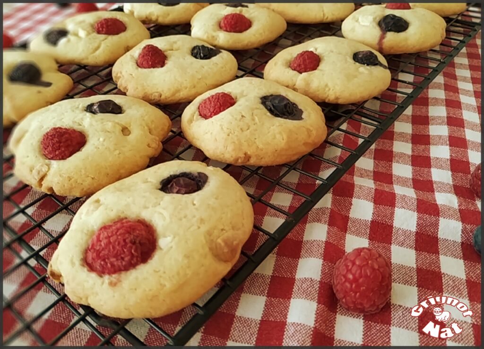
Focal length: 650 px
**Question:** How do the dark blueberry @ (184,183) and the round cookie @ (161,237) compare in size? Which is bigger?
**Answer:** The round cookie

**Question:** Please tell me how long the fresh raspberry @ (120,246) is. I need it in meters.
**Answer:** 0.021m

**Question:** Determine the distance from the dark blueberry @ (184,183) to the round cookie @ (161,237). I need it in meters.
**Answer:** 0.022m

